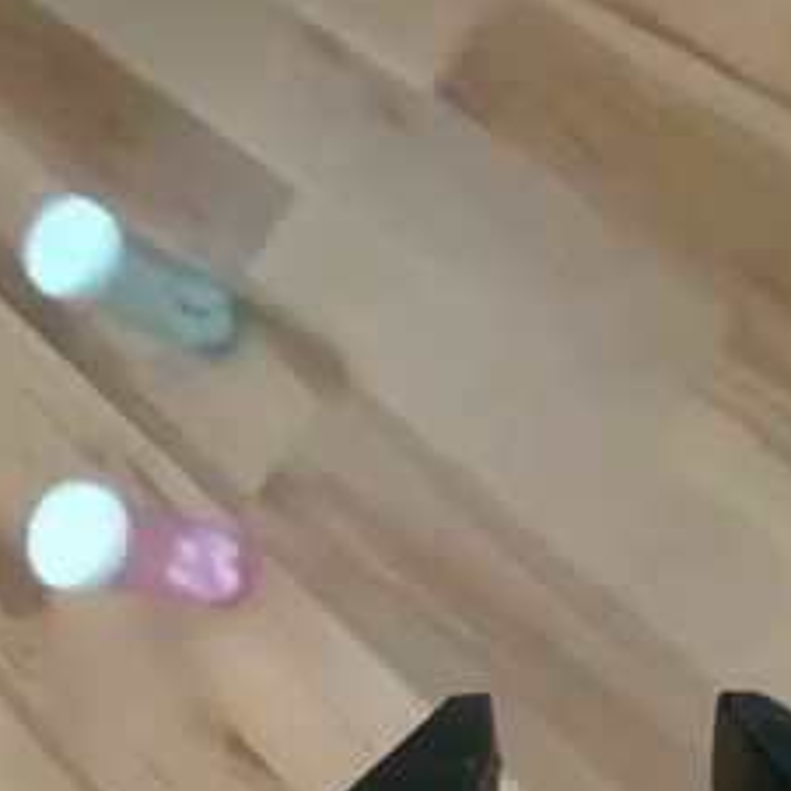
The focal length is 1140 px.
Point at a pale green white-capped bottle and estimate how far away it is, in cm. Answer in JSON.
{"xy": [96, 267], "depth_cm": 28.4}
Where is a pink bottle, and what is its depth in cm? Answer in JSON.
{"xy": [106, 544], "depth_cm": 26.9}
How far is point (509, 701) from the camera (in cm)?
29.1
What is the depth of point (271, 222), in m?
0.341
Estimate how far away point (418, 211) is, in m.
0.321
